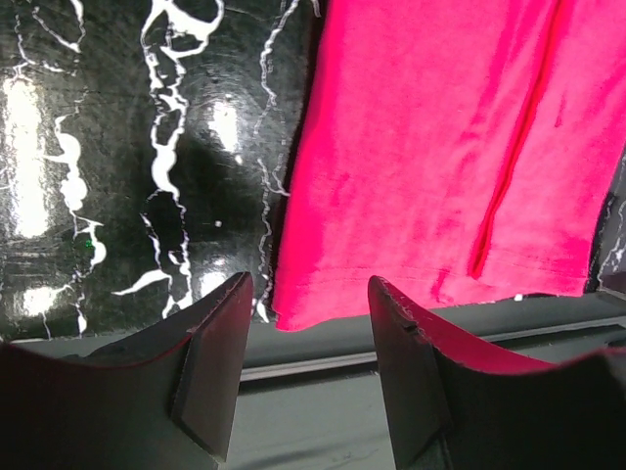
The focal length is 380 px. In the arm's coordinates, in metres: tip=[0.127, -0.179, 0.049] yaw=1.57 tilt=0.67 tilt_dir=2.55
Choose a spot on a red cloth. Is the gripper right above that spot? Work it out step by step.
Red cloth: at (460, 151)
Where the gripper would land: (281, 259)
Offset right in the image ~ 0.102 m
Offset up in the image ~ 0.047 m
Image right, in the arm's axes = (cos(yaw), sin(yaw)) = (cos(1.57), sin(1.57)) = (0.001, 1.000)
Image up, in the arm's axes = (-sin(yaw), cos(yaw)) = (-1.000, 0.001)
Move = offset right * image right + offset up * image up = 0.102 * (0.001, 1.000) + 0.047 * (-1.000, 0.001) = (-0.047, 0.102) m
Target = tip + move = (0.127, -0.179) + (-0.047, 0.102) = (0.080, -0.077) m
Length of the move = sqrt((-0.047)**2 + 0.102**2) = 0.112 m
Lined up (within 0.02 m)? 0.112 >= 0.02, so no
